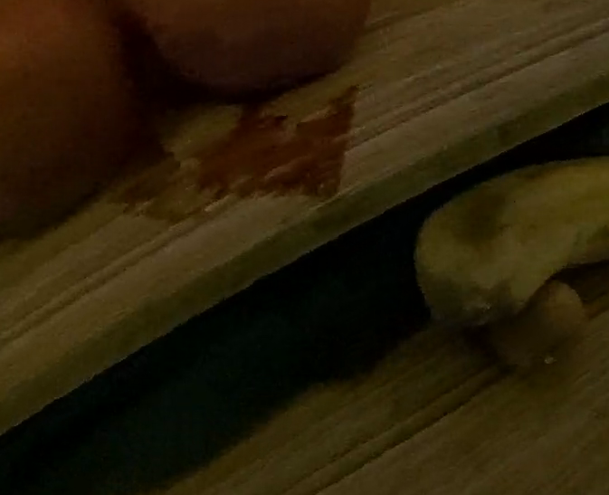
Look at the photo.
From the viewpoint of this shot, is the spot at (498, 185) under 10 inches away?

yes

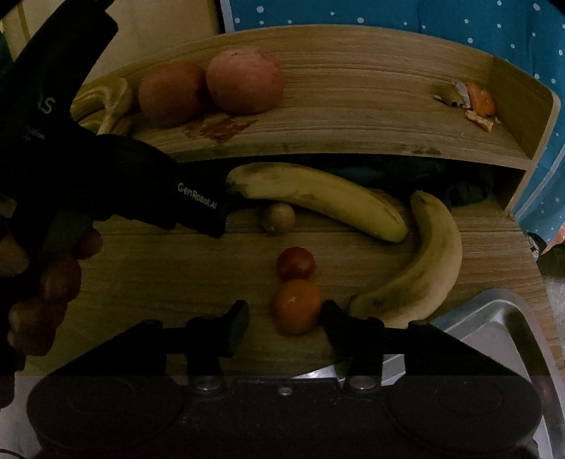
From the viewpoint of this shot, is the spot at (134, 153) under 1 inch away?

no

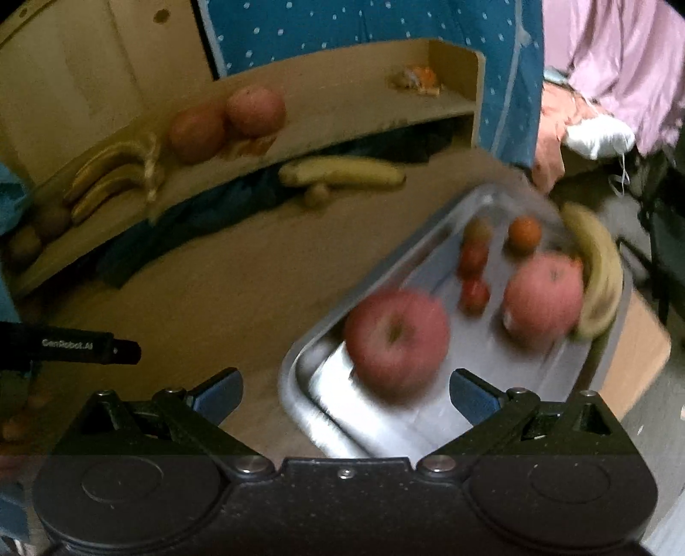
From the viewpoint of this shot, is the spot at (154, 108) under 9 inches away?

no

